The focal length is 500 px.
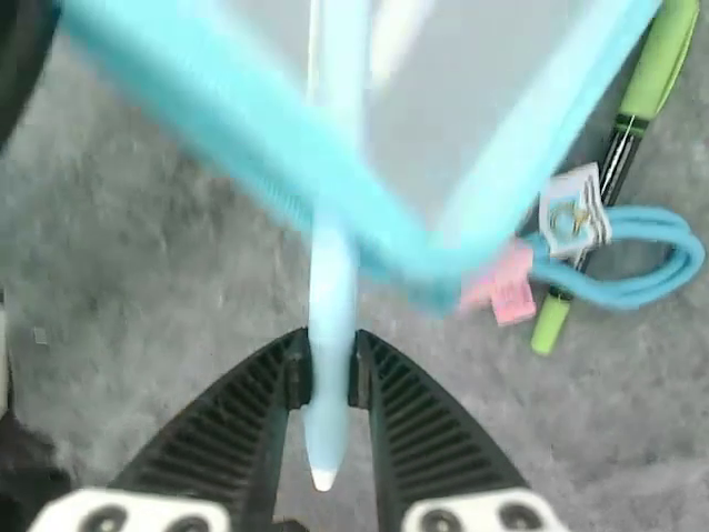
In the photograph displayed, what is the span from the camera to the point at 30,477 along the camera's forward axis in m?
0.24

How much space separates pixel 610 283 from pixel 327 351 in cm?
14.5

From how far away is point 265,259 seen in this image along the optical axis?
21.2 centimetres

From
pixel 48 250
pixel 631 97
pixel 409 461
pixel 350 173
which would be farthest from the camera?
pixel 48 250

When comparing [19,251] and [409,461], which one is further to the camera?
[19,251]

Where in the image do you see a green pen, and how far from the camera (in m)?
[632,122], 0.190 m

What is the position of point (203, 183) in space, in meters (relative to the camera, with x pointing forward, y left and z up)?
(0.203, 0.061, 0.033)

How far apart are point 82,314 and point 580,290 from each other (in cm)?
21.2

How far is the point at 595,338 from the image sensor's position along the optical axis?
0.22 m

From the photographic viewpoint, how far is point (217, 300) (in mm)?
219

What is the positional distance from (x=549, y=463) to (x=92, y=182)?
23.9 cm

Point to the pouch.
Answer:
[466,67]

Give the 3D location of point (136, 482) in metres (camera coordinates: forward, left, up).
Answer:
(0.081, 0.035, -0.035)

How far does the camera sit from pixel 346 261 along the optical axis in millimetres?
118

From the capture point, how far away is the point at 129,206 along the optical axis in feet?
0.68

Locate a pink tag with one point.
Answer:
[505, 287]

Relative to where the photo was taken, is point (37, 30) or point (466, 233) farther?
point (466, 233)

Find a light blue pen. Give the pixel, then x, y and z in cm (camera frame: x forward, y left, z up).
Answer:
(332,256), at (11.7, 0.5, 0.2)

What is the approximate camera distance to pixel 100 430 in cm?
24.1

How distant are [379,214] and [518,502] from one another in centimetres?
6.4

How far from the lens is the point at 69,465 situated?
0.25 m
